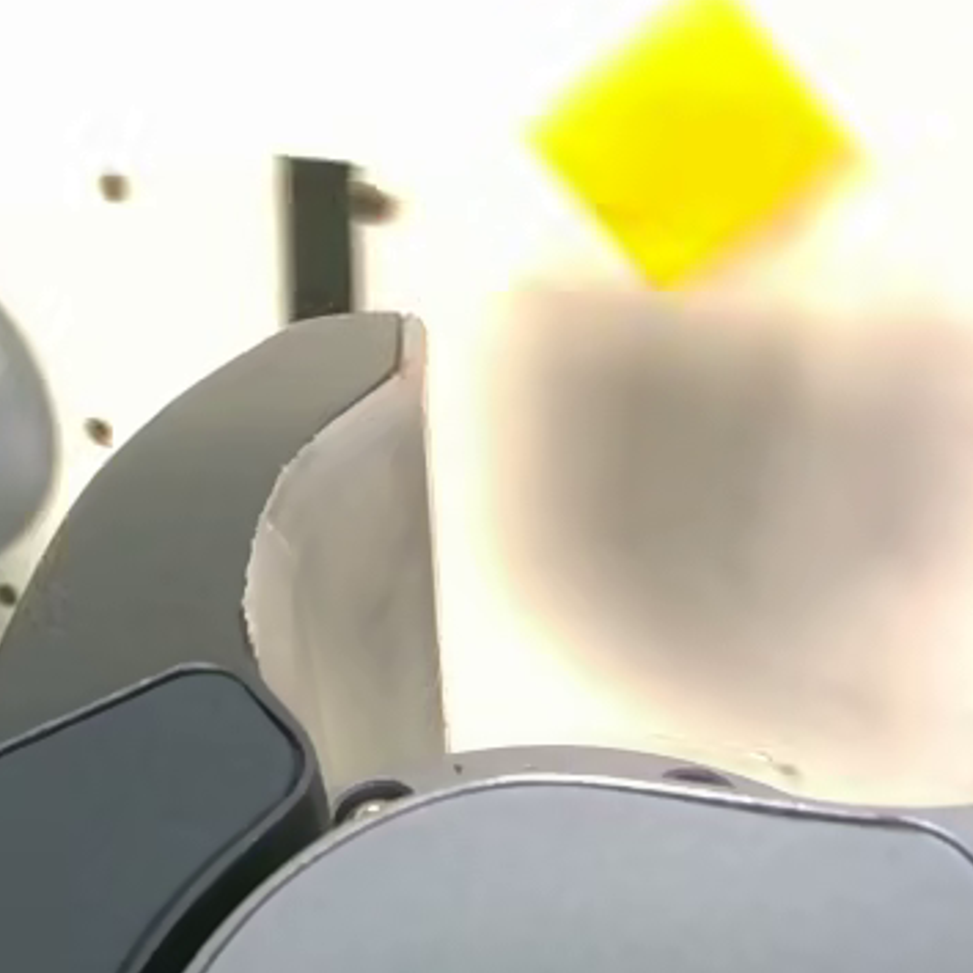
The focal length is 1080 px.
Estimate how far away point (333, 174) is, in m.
0.239
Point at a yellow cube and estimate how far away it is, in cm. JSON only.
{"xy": [691, 141], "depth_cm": 18.1}
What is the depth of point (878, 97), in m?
0.208
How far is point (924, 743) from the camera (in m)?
0.270
